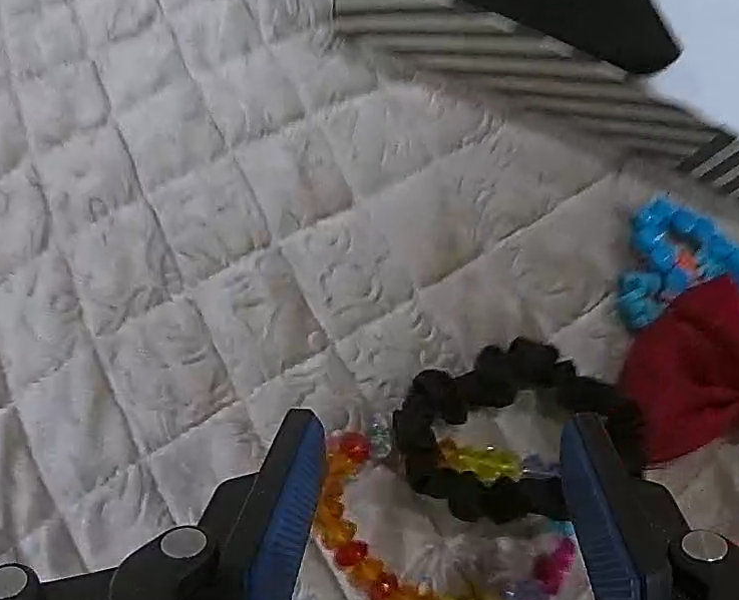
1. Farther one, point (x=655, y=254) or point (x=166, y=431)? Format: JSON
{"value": "point (x=655, y=254)"}
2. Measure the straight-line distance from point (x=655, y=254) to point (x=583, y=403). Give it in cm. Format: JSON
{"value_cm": 6.5}
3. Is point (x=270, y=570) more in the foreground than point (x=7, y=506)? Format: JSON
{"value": true}
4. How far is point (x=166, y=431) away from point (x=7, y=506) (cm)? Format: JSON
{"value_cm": 5.4}
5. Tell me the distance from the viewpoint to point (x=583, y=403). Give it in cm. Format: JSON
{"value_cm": 17.0}
